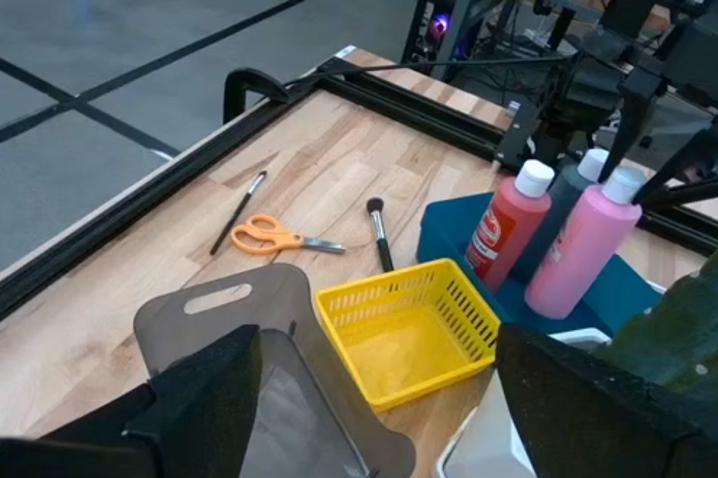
Q: Which edge of the image, right or left, is the gripper closer to than the white cap at (536, 174) is?
A: Left.
Q: After mirroring the image left-to-right, is the white cap at (536, 174) on the right or left side?
A: Left.
Q: Turning the photo upside down by flipping it top to bottom, on which side would the pink bottle at (604, 217) appear, right or left?
A: Right.
